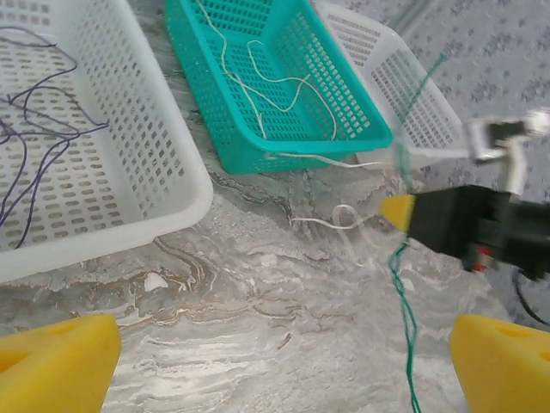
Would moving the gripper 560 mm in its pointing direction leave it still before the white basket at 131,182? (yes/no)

No

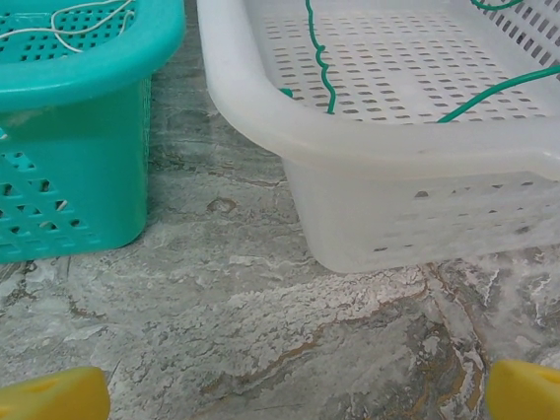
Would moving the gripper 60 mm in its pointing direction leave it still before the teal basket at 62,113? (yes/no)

No

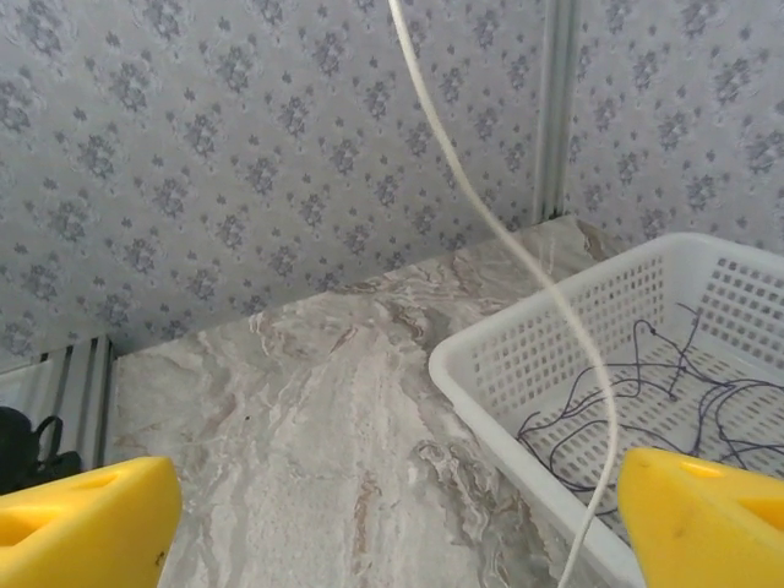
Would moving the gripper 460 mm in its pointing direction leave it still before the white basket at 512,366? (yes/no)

No

